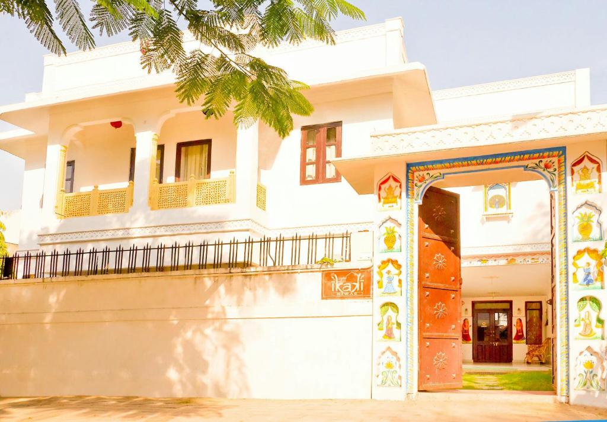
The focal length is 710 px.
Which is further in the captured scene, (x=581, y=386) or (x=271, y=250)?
(x=271, y=250)

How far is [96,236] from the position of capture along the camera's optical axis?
15.4 meters

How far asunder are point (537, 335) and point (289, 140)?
11009mm

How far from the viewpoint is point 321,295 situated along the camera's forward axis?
35.5ft

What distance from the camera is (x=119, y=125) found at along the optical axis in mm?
16531

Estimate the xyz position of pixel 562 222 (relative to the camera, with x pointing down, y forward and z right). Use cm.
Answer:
(15, 937, 343)

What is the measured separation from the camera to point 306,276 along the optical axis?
10961 mm

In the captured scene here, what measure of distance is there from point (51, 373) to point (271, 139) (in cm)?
638

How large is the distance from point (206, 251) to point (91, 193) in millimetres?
4383

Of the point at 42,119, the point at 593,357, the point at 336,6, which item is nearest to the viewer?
the point at 336,6

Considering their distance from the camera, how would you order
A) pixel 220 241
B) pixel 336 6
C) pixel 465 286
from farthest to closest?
pixel 465 286 > pixel 220 241 > pixel 336 6

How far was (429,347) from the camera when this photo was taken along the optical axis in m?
10.2

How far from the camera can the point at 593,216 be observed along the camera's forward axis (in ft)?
30.1

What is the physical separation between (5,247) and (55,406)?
712 cm

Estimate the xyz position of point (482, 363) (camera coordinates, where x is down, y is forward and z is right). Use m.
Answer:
(4.50, 20.83, 5.26)

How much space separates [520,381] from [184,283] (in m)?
6.16

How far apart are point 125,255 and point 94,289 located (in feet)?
7.51

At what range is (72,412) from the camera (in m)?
10.2

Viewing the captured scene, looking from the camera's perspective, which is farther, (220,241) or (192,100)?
(220,241)

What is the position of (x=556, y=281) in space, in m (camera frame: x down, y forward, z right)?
(0.93, 9.38, 3.35)

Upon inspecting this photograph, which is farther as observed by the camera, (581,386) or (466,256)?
(466,256)

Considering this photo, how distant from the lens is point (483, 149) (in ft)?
32.3

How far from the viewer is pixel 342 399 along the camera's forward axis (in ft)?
33.8
